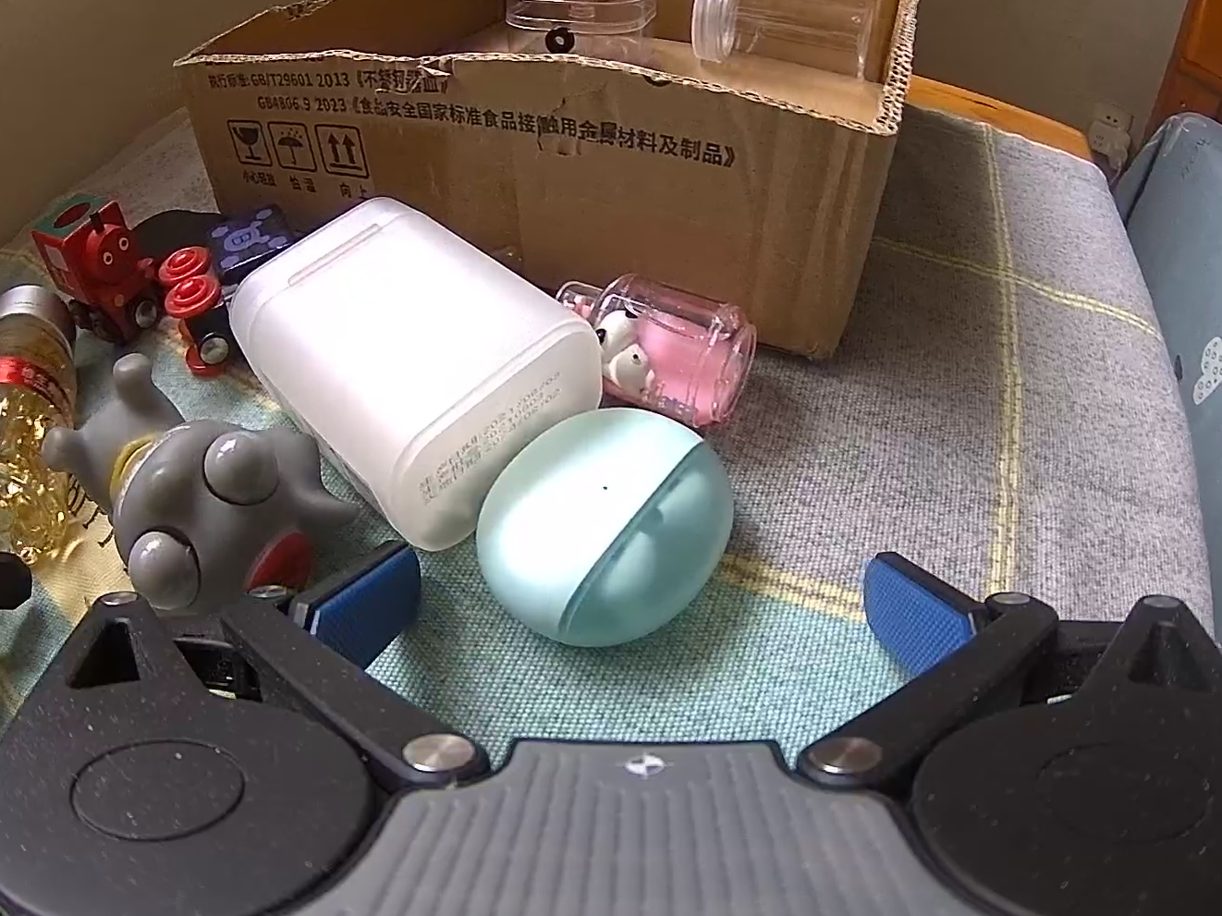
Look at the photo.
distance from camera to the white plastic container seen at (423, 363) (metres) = 0.14
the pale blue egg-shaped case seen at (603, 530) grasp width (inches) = 2
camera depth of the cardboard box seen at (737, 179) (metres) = 0.16
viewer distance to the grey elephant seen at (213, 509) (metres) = 0.12
